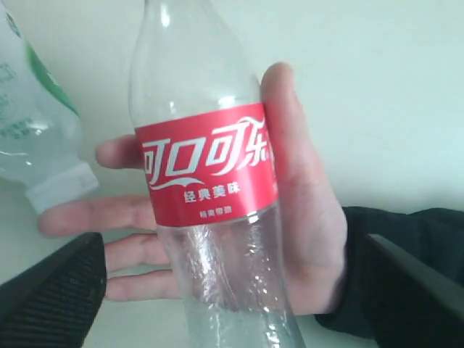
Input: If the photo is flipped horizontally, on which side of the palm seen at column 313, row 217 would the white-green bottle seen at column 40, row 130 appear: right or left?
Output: right
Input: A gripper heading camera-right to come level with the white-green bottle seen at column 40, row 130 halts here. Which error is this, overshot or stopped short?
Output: overshot
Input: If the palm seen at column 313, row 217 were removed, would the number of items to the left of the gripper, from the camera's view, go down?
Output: no
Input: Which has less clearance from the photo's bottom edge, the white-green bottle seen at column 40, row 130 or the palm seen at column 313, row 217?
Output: the palm
